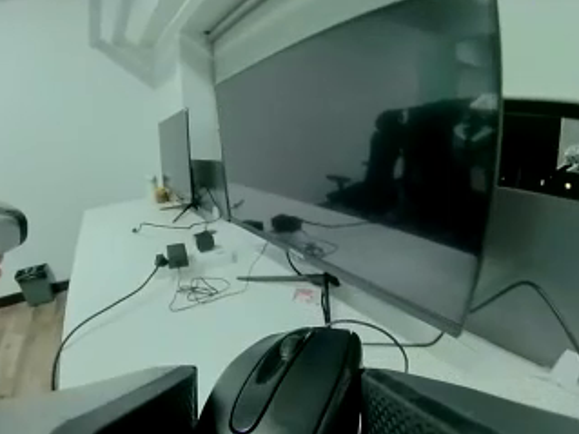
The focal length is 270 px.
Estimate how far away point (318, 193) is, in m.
0.419
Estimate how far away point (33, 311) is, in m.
1.846
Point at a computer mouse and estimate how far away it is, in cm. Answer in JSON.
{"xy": [260, 420], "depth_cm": 7.1}
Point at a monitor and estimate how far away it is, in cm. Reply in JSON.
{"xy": [171, 129], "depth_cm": 117.1}
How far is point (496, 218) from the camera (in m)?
0.328
